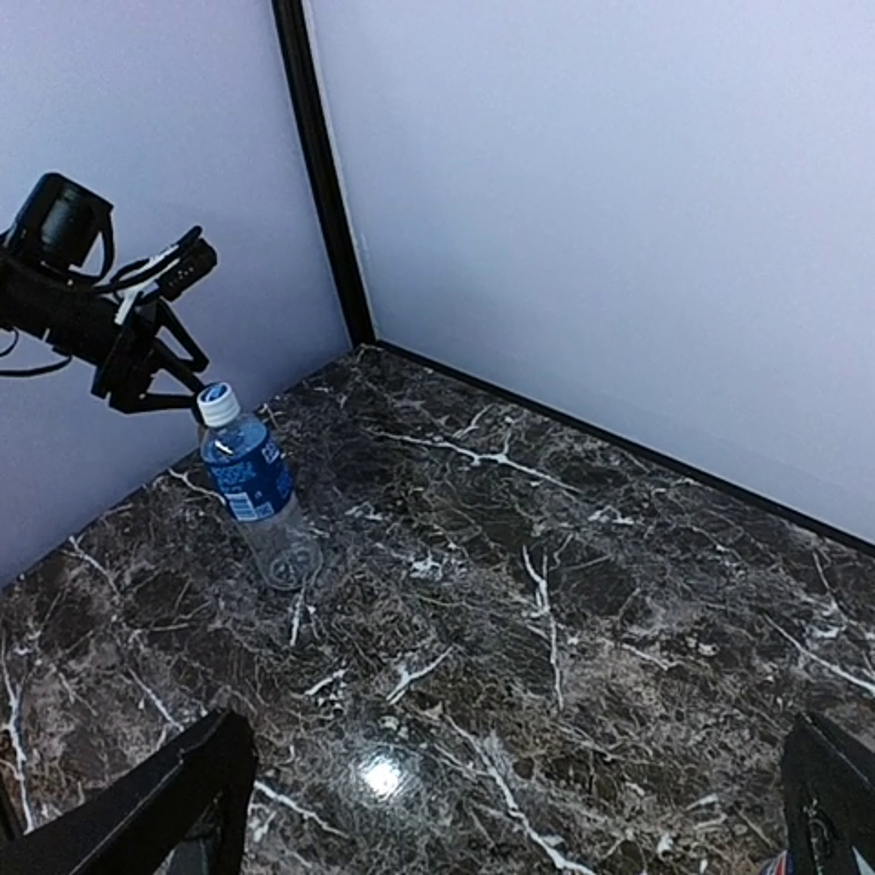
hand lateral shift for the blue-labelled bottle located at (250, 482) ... left 21.6 centimetres
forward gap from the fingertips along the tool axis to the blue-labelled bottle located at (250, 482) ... 35.1 centimetres
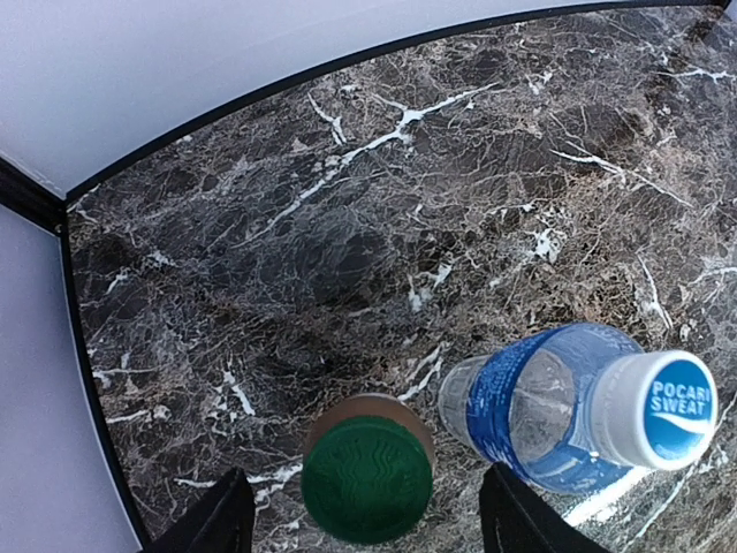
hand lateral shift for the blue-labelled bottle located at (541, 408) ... right 5.4 centimetres
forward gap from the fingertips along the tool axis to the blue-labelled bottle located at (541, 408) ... 2.0 centimetres
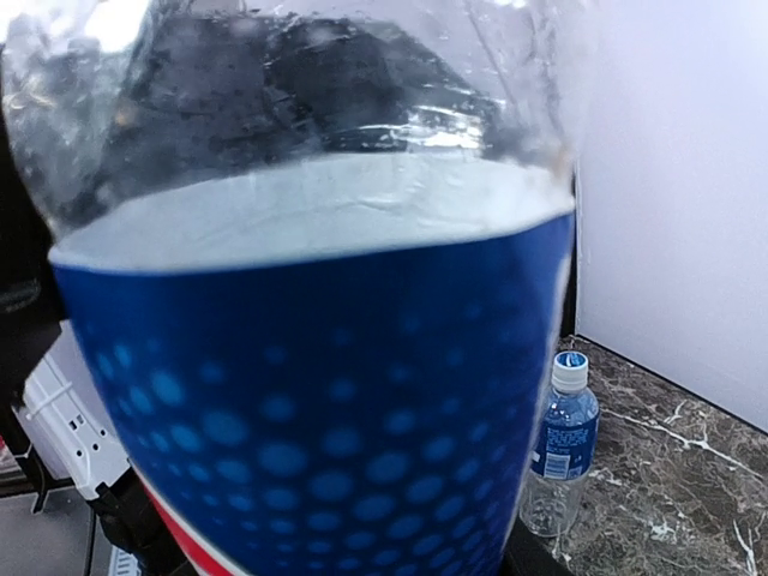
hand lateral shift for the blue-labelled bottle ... right 15.8 centimetres
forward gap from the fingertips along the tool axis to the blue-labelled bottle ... 15.8 centimetres
